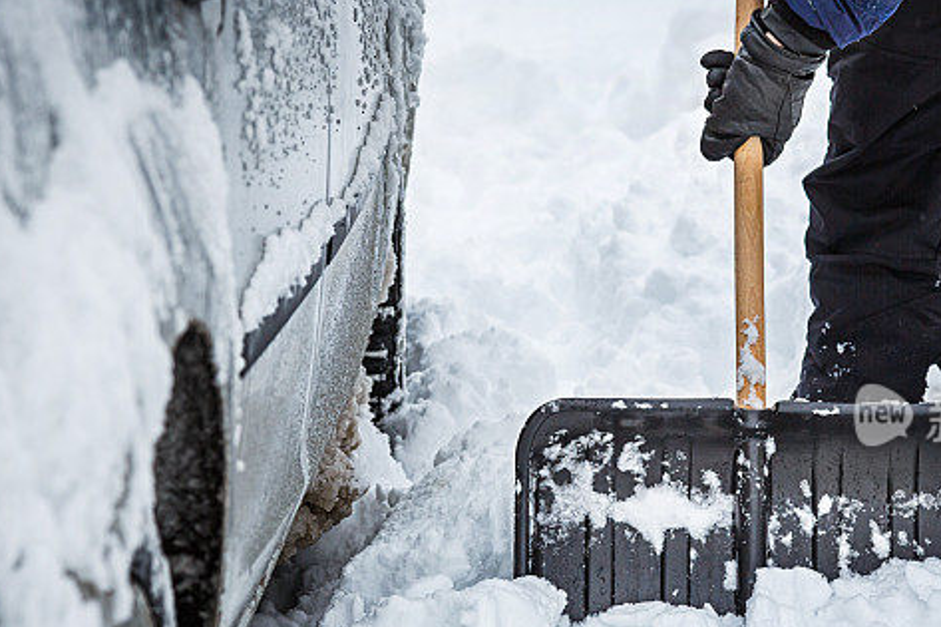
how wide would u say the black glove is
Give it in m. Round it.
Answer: 0.1
